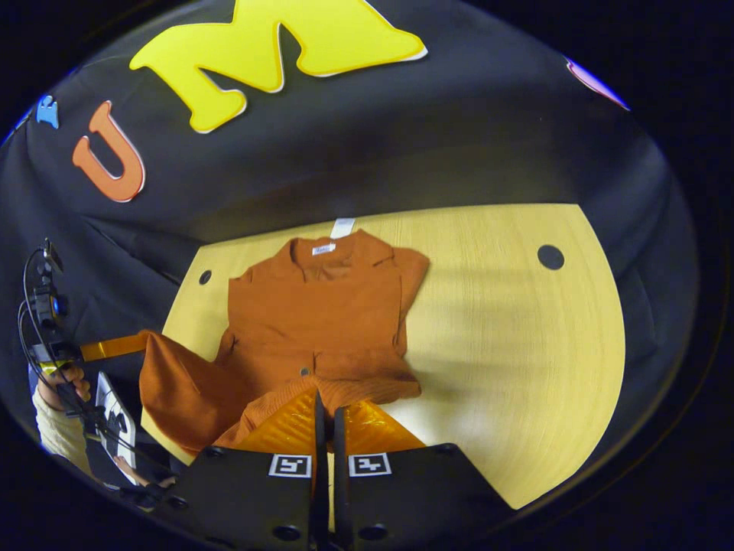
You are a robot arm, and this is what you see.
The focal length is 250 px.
Operator: Need depth of pixel (234,309) from the camera. Report lengths in centimetres. Roughly is fine. Tell me briefly.
Robot: Roughly 46 centimeters from the viewpoint.
Operator: I need the depth offset of pixel (238,183) relative to pixel (365,145), please. Report lengths in centimetres. Roughly is fine. Tell me briefly.
Robot: I'd say 6 centimeters.
Operator: Which sits in front relative to the camera, pixel (287,376) or pixel (500,425)? Tell me briefly.
Robot: That's pixel (500,425).
Operator: Between pixel (365,145) and pixel (287,376), how far is it? Report lengths in centimetres. Roughly is fine. Tell me briefly.
Robot: ~44 centimeters
Operator: Straight-line distance, pixel (143,301) to pixel (238,183)? Report lengths in centimetres. Roughly is fine. Tell me briefly.
Robot: Just about 80 centimeters.
